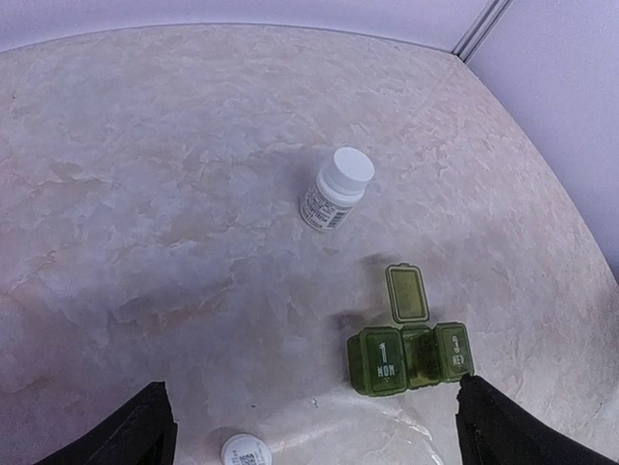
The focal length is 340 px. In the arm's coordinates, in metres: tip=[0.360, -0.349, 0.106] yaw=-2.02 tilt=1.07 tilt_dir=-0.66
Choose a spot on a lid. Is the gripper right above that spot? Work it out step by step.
Lid: pixel (404, 283)
Going straight down, the gripper lands at: (254, 414)
Offset right in the picture: about 0.094 m
Offset up in the picture: about 0.083 m
Picture right, in the arm's axes = (cos(yaw), sin(yaw)) = (cos(-2.02), sin(-2.02)) = (-0.434, -0.901)
Picture up, in the arm's axes = (-sin(yaw), cos(yaw)) = (0.901, -0.434)
Move = offset right * picture right + offset up * picture up = 0.094 * (-0.434, -0.901) + 0.083 * (0.901, -0.434) = (0.034, -0.121) m
Goal = tip + move = (0.360, -0.349) + (0.034, -0.121) = (0.394, -0.470) m
Length of the move = sqrt(0.034^2 + (-0.121)^2) = 0.126 m
Lined up (within 0.02 m)? 0.126 >= 0.02, so no
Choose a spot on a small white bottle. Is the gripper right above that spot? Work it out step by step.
Small white bottle: pixel (342, 178)
Going straight down, the gripper lands at: (254, 414)
Offset right in the picture: about 0.035 m
Offset up in the picture: about 0.129 m
Picture right, in the arm's axes = (cos(yaw), sin(yaw)) = (cos(-2.02), sin(-2.02)) = (-0.434, -0.901)
Picture up, in the arm's axes = (-sin(yaw), cos(yaw)) = (0.901, -0.434)
Move = offset right * picture right + offset up * picture up = 0.035 * (-0.434, -0.901) + 0.129 * (0.901, -0.434) = (0.101, -0.088) m
Goal = tip + move = (0.360, -0.349) + (0.101, -0.088) = (0.461, -0.437) m
Length of the move = sqrt(0.101^2 + (-0.088)^2) = 0.134 m
Lined up (within 0.02 m)? 0.134 >= 0.02, so no
